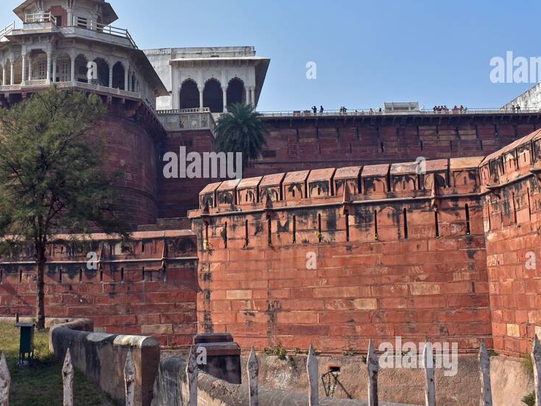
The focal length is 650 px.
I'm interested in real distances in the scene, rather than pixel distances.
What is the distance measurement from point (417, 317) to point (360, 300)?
1.25m

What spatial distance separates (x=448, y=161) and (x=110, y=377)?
29.8ft

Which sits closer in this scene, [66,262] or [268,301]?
[268,301]

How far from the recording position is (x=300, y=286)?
15.3m

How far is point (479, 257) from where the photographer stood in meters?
14.4

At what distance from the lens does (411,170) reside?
48.6ft

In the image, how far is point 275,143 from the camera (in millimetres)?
37312

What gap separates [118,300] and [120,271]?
2.71ft

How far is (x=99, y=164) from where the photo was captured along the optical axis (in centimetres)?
1889

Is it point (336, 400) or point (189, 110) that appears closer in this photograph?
point (336, 400)

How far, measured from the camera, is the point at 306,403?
4509mm

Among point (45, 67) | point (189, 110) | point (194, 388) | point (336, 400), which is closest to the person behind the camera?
point (194, 388)

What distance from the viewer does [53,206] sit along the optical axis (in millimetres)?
17695

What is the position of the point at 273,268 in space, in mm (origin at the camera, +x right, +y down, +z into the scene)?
(64, 1560, 15678)

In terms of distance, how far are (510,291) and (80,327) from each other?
28.8 ft

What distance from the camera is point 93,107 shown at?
2055cm

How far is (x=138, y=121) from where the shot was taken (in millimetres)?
31400

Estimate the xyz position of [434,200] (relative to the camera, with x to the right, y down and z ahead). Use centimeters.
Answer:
(355, -7, 1463)

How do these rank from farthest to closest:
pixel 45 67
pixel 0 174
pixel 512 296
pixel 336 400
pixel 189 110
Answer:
pixel 189 110 > pixel 45 67 > pixel 0 174 > pixel 512 296 > pixel 336 400

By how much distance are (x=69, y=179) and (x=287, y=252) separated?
20.3ft

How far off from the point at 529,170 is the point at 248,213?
21.5 ft

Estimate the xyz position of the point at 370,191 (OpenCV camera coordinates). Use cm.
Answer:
(223, -27, 1499)

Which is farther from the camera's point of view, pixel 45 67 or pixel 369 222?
pixel 45 67
